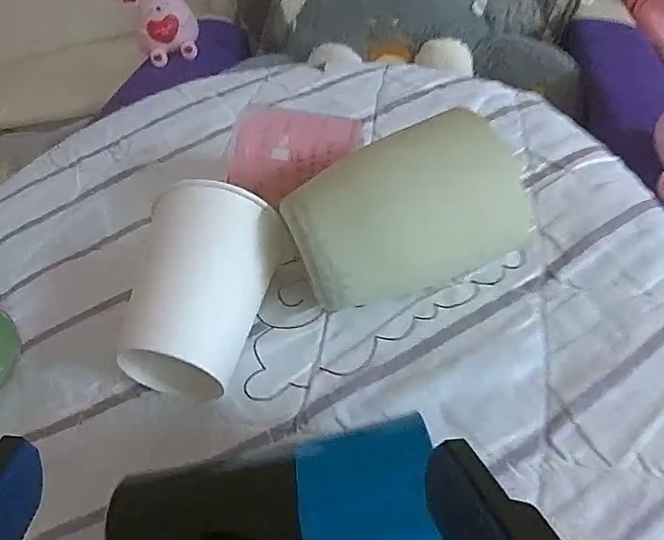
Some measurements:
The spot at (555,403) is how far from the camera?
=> 8.8 inches.
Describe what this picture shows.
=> A white paper cup, a pale green cup-shaped object and a translucent pink item lie on a striped white cloth, with soft toys behind and blue and black gripper parts in front.
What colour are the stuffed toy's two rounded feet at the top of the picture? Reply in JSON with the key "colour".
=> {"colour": "white"}
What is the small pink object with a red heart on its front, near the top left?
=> A small pink toy
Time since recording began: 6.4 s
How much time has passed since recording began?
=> 6.4 seconds have passed since recording began.
